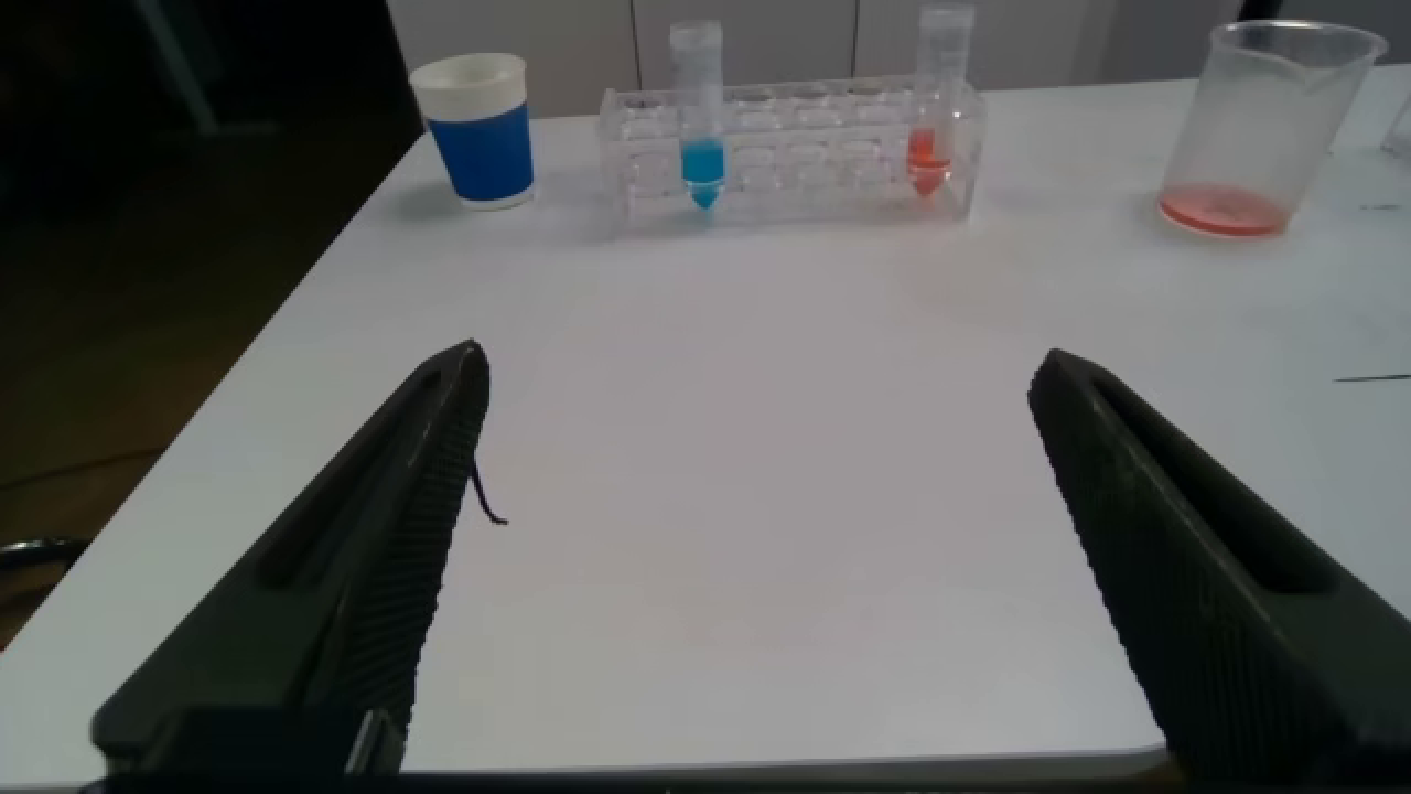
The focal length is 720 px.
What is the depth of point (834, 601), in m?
0.26
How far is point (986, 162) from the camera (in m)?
0.53
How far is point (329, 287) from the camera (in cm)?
45.0
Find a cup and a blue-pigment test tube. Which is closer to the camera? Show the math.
Cup: at (472, 98), depth ≈ 46.2 cm
Blue-pigment test tube: at (697, 36), depth ≈ 41.5 cm
Comparison: 41.5 < 46.2
Closer to the camera: blue-pigment test tube
